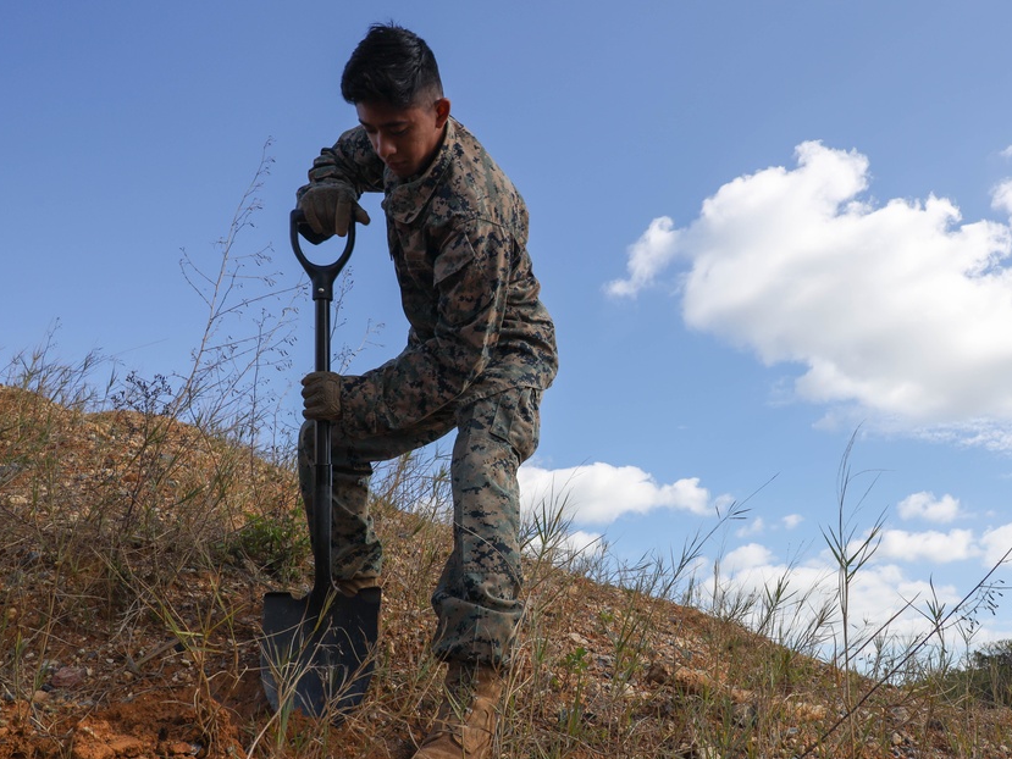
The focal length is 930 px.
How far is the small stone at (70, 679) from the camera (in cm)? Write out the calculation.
Edges: (50, 678), (87, 676)
True span ~ 12.5 cm
Apparent span = sqrt((87 - 50)**2 + (678 - 676)**2) = 37 px
Depth = focal length * true span / apparent span = 930 * 12.5 / 37 = 314.2 cm
